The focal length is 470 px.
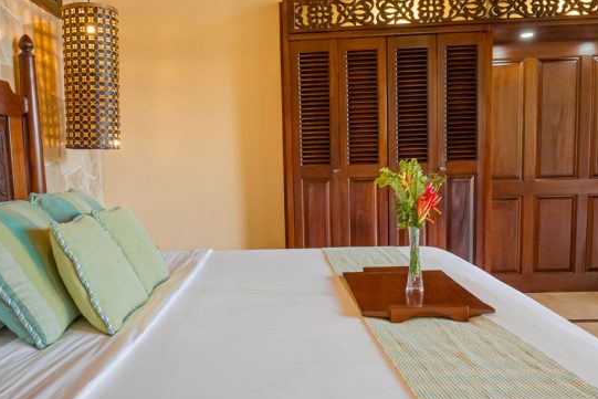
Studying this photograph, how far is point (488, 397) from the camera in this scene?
0.93m

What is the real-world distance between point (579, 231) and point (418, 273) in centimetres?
319

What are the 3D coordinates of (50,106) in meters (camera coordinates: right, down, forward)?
(-1.44, -0.54, 2.54)

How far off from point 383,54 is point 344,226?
3.92 feet

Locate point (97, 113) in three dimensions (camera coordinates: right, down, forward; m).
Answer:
(-1.14, -0.49, 2.52)

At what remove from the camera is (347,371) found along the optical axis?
1.02 meters

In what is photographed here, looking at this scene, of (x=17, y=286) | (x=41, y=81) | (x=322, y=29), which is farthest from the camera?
(x=322, y=29)

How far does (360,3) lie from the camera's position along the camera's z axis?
3.35 m

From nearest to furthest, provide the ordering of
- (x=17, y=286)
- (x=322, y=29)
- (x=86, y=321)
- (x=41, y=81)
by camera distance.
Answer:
(x=17, y=286) → (x=86, y=321) → (x=41, y=81) → (x=322, y=29)

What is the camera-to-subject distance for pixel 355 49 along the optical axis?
11.0 feet

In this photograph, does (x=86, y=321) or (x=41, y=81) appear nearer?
(x=86, y=321)

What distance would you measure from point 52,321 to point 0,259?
205 mm

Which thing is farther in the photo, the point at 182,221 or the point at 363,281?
the point at 182,221

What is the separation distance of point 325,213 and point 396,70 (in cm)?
109

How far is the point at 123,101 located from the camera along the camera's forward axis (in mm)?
3395

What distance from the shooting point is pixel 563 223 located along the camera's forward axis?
4169 mm

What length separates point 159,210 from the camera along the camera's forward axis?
345 centimetres

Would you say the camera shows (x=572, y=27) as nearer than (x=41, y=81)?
No

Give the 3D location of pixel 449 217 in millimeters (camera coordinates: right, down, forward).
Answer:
(1005, 131, 3499)

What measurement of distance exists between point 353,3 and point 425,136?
1026 mm

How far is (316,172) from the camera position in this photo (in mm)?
3360

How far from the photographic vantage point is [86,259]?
48.6 inches

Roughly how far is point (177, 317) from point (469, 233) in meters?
2.65
